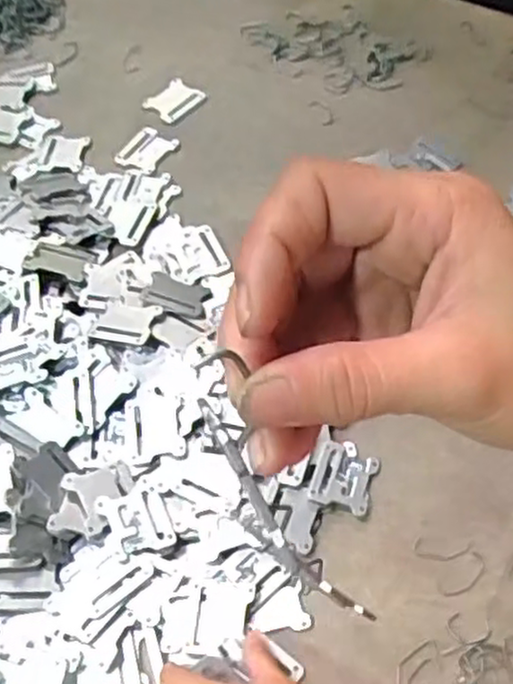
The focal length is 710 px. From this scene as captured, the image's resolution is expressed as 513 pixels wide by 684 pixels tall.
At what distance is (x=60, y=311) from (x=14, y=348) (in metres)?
0.052

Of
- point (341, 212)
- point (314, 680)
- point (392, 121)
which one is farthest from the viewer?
point (392, 121)

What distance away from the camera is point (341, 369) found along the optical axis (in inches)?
6.89

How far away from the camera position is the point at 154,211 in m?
0.690

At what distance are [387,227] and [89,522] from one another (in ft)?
1.218

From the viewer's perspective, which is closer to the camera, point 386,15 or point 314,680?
point 314,680

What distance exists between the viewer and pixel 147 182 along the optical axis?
28.11 inches

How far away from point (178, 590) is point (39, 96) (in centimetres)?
55.6

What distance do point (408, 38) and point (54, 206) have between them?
398 millimetres

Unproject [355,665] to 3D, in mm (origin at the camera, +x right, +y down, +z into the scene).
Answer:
(64, 211, 427)

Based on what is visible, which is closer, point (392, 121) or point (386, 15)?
point (392, 121)

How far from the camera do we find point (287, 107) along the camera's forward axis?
756 mm

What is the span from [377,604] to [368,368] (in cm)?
32.8

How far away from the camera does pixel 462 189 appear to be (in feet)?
0.597

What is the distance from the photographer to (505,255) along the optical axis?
0.580ft

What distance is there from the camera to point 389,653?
43.0cm

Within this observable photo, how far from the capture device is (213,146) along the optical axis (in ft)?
2.388

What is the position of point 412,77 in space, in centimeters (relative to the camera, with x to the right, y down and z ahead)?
(16.0, -25.5, 77.1)

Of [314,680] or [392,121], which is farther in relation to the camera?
[392,121]

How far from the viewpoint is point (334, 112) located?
2.459 ft

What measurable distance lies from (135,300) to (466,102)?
1.272 ft

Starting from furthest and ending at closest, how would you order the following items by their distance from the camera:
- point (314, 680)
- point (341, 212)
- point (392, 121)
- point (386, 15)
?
point (386, 15) → point (392, 121) → point (314, 680) → point (341, 212)

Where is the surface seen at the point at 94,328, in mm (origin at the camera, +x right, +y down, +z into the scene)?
(-126, -5, 588)
